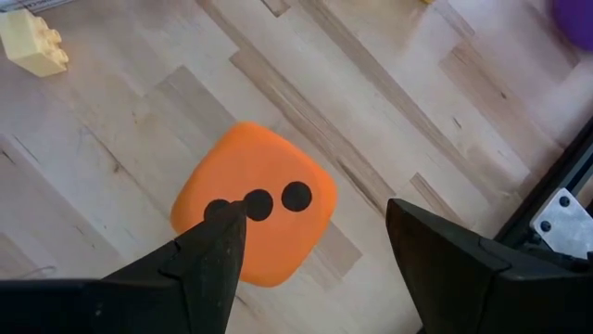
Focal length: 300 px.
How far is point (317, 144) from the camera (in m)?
0.26
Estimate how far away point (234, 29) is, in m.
0.26
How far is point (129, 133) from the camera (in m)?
0.24
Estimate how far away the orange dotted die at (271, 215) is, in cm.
16.6
